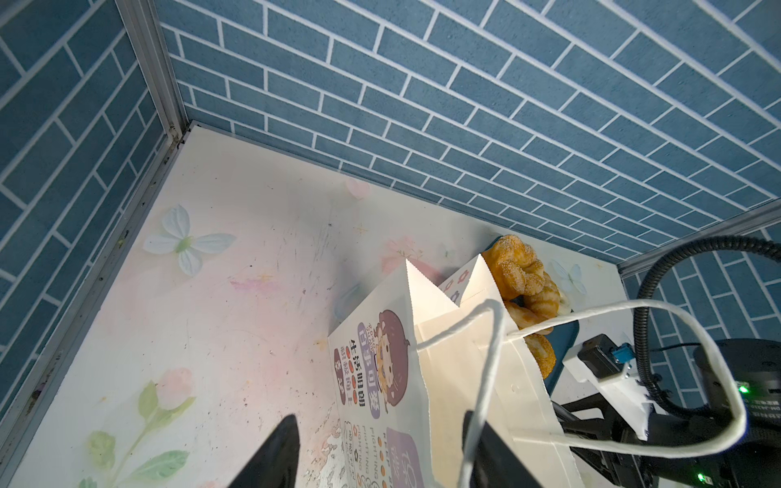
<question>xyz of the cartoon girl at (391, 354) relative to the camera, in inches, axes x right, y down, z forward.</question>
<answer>[0.3, 2.4, 7.9]</answer>
